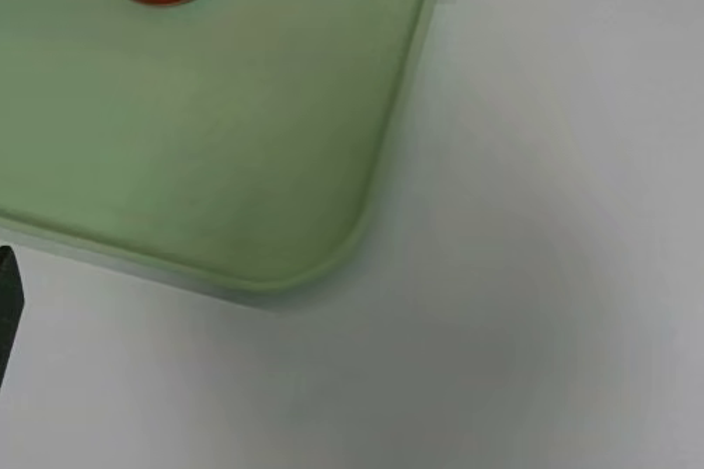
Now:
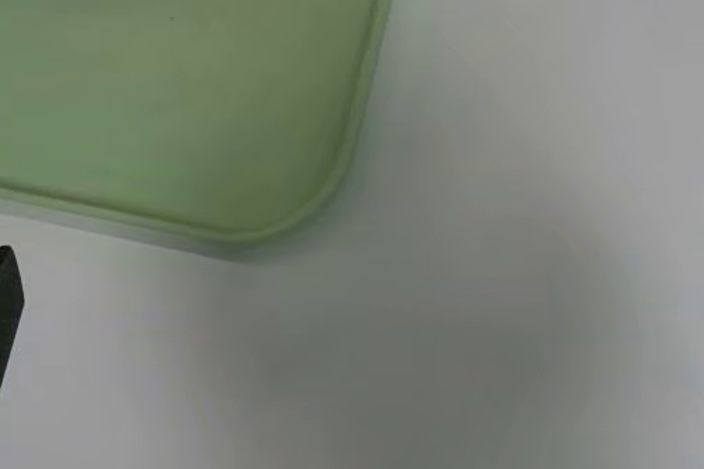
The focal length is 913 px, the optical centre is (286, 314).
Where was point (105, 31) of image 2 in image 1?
[139, 75]
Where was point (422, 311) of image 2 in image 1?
[438, 363]
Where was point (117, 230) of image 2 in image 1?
[142, 270]
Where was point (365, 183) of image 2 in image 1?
[387, 236]
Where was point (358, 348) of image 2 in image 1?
[374, 397]
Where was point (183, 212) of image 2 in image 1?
[208, 255]
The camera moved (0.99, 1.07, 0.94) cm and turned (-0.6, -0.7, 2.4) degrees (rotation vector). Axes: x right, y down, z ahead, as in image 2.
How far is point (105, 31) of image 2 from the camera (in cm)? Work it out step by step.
Same point in image 1: (139, 75)
Lens distortion: small
Without the rotation = (139, 75) rotated by (0.6, 0.7, -2.4) degrees = (140, 71)
Parallax in y = 71 - 31 = 40 px
Pixels from centre = 71 - 314 = -243 px
Depth = (focal length * move down - pixels from centre * move ahead) / parallax = (913 * 1.07 - (-243) * 0.94) / 40 = (976.91 - (-228.42)) / 40 = 1205.33 / 40 = 30.1 cm
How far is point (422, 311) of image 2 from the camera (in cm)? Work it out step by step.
Same point in image 1: (438, 363)
Lens distortion: small
Without the rotation = (438, 363) rotated by (0.6, 0.7, -2.4) degrees = (451, 347)
Parallax in y = 347 - 311 = 36 px
Pixels from centre = 347 - 314 = 33 px
Depth = (focal length * move down - pixels from centre * move ahead) / parallax = (913 * 1.07 - 33 * 0.94) / 36 = (976.91 - 31.02) / 36 = 945.89 / 36 = 26.3 cm
